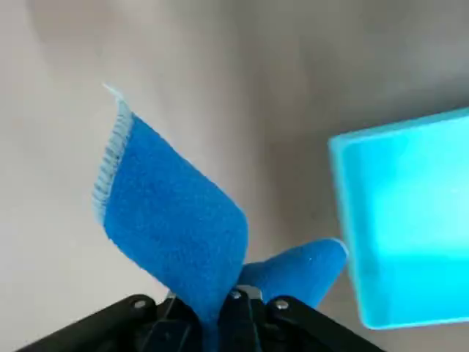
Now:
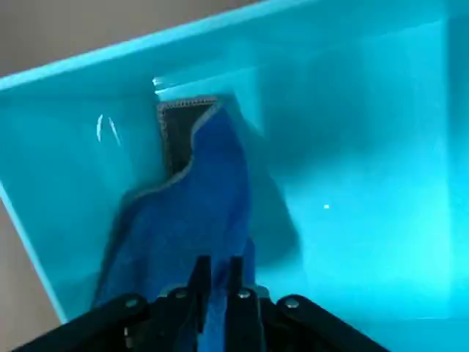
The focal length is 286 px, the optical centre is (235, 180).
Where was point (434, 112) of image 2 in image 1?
out of view
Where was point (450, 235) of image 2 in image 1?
out of view
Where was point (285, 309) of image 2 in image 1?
on the gripper
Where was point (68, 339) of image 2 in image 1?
on the gripper
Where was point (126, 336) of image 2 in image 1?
on the gripper
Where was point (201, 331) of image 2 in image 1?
on the gripper
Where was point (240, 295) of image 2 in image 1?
on the gripper
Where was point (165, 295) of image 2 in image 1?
on the gripper
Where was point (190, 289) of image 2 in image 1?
on the gripper
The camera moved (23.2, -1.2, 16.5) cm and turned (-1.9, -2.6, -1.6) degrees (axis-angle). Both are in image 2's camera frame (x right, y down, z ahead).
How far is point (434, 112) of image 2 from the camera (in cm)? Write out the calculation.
In image 1: out of view, so can't triangulate
Depth ≈ 18.2 cm
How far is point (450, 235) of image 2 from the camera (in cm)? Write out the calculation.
In image 1: out of view, so can't triangulate
Depth ≈ 20.4 cm
